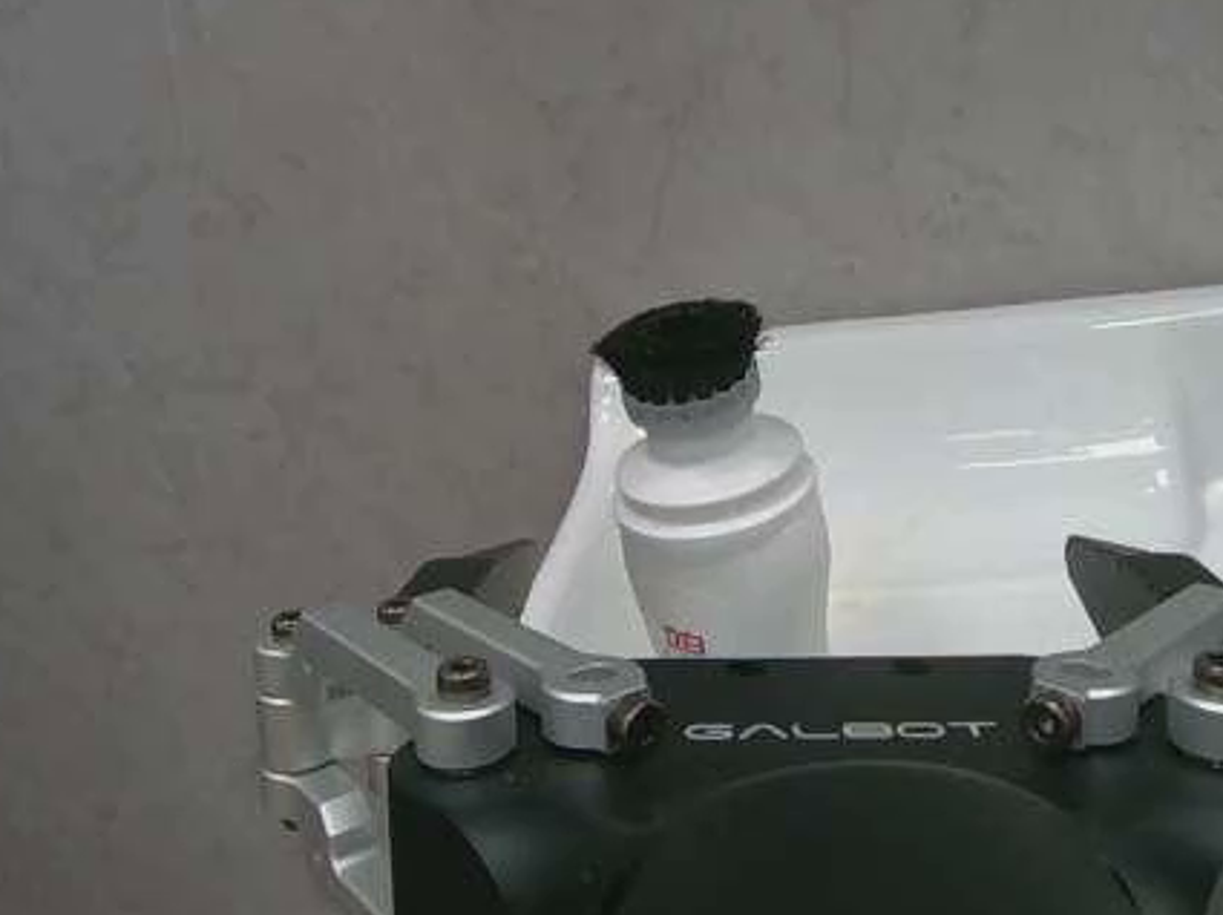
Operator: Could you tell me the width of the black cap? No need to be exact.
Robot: The true width of the black cap is 3 centimetres.
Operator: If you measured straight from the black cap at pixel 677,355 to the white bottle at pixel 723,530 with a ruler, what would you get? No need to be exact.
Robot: Taking depth into account, the black cap at pixel 677,355 and the white bottle at pixel 723,530 are 3 centimetres apart.
